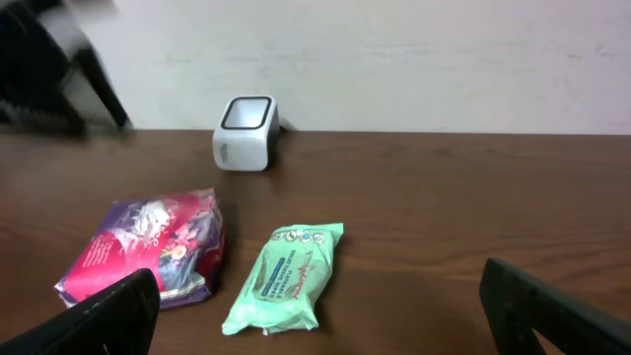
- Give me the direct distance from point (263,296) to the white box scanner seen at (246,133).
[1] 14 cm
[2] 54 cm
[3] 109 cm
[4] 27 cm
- 4
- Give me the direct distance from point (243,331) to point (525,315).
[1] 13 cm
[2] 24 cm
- 2
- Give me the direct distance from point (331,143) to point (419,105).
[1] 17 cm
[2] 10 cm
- 1
